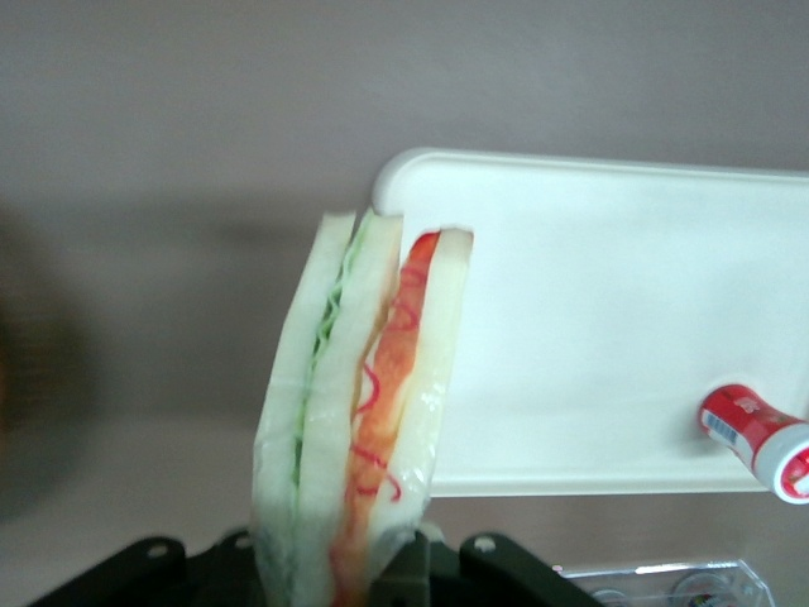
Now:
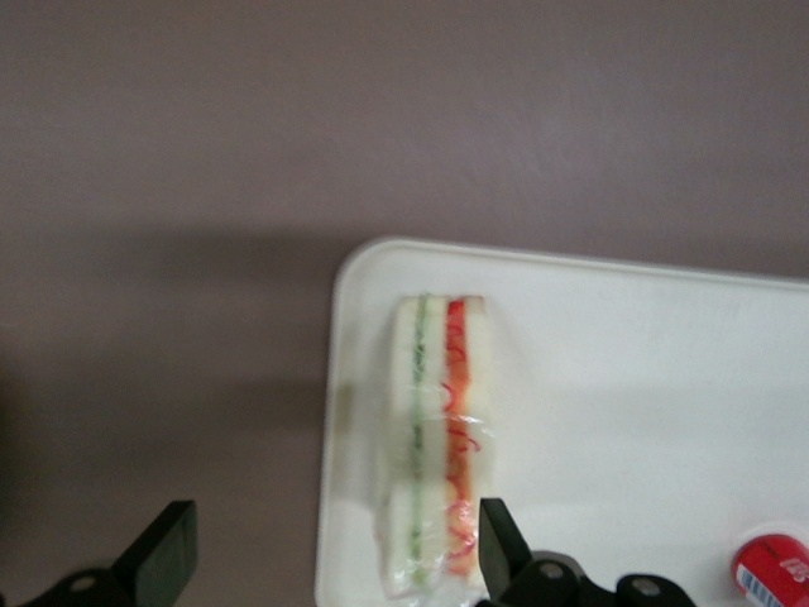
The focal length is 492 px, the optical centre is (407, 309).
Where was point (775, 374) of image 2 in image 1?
[733, 254]
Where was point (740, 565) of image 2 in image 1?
[704, 410]
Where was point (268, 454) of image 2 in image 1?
hidden
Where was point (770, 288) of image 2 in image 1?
[730, 182]
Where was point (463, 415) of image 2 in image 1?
moved
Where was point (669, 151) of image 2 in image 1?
[651, 67]
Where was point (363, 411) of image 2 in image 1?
hidden
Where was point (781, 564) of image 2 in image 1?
[736, 403]
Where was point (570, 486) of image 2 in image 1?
[574, 357]
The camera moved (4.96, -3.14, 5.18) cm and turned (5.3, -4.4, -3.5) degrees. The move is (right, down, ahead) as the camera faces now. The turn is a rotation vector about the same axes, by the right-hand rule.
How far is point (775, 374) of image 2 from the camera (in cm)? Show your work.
Same point in image 1: (733, 254)
Lens distortion: small
With the camera's turn undone = (733, 254) rotated by (-5.3, 4.4, 3.5) degrees = (790, 320)
Disparity in y = 320 - 374 = -54 px
Pixels from centre = 320 - 309 = 11 px
Depth = (focal length * move down - pixels from centre * move ahead) / disparity = (492 * (-3.14) - 11 * 5.18) / (-54) = (-1544.88 - 56.98) / (-54) = -1601.86 / (-54) = 29.7 cm
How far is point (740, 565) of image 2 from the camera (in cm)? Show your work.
Same point in image 1: (704, 410)
Lens distortion: small
With the camera's turn undone = (704, 410) rotated by (-5.3, 4.4, 3.5) degrees = (758, 486)
Disparity in y = 486 - 565 = -79 px
Pixels from centre = 486 - 309 = 177 px
Depth = (focal length * move down - pixels from centre * move ahead) / disparity = (492 * (-3.14) - 177 * 5.18) / (-79) = (-1544.88 - 916.86) / (-79) = -2461.74 / (-79) = 31.2 cm
